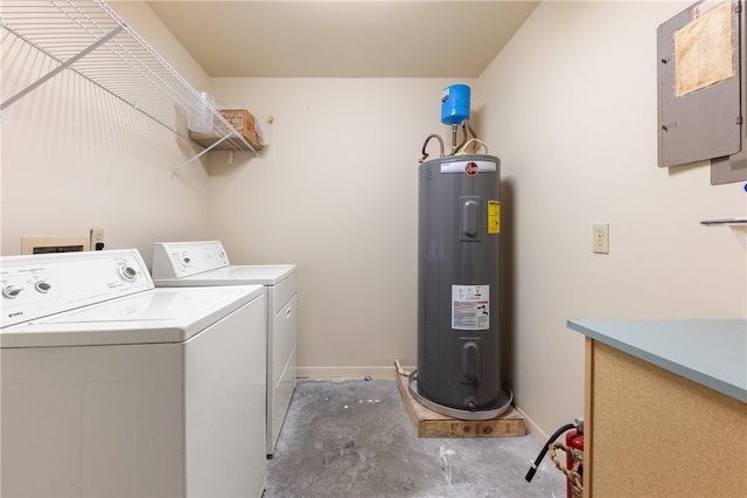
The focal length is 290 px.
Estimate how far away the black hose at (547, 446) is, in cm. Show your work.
Edges: (576, 419), (524, 477)
True span ≈ 24.9 cm
Span in pixels = √((576 - 524)² + (477 - 419)²) = 78 px
Distance from the camera = focal length × true span / span in pixels = 290 × 24.9 / 78 = 92.6 cm
